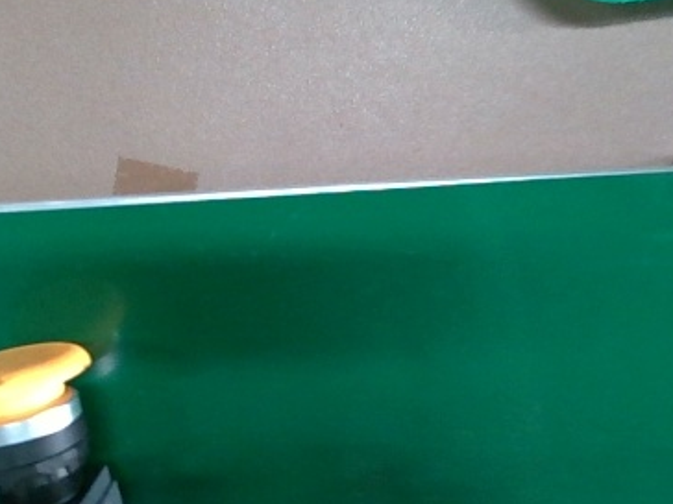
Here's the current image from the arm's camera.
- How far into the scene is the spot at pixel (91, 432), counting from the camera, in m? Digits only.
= 0.195
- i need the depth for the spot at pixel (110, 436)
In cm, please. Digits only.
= 19.5
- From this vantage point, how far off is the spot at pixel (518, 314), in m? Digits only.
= 0.193
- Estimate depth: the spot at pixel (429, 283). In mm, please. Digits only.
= 192
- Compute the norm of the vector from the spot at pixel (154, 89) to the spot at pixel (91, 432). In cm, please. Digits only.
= 12.3
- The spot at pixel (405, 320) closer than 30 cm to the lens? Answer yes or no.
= Yes
